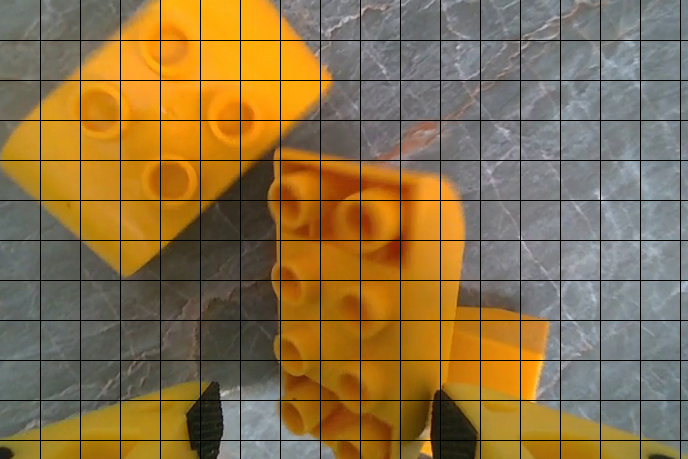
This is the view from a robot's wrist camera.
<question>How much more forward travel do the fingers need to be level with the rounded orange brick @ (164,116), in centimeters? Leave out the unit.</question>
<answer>0.9</answer>
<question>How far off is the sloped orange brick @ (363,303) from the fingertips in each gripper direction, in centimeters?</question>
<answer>right: 0.6; up: 2.7; back: 0.3</answer>
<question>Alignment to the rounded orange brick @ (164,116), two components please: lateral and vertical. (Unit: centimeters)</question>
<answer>left: 2.8; up: 5.6</answer>
